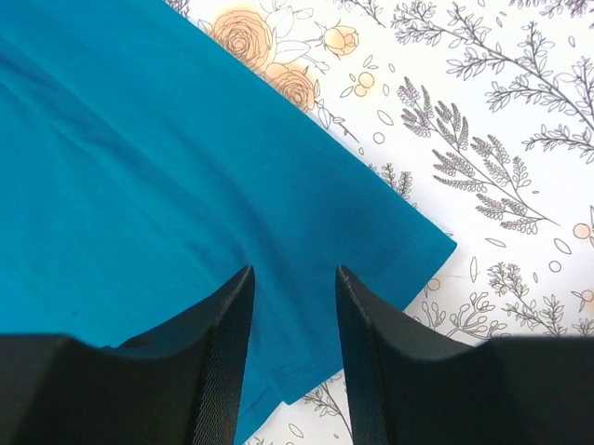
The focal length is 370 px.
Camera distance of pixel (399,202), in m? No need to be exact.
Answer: 0.20 m.
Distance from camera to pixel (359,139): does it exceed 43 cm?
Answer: No.
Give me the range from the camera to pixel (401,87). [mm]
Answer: 198 mm.
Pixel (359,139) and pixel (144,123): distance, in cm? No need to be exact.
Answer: 12 cm.
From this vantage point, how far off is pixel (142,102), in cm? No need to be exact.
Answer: 21 cm.
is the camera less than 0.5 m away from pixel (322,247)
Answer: Yes.
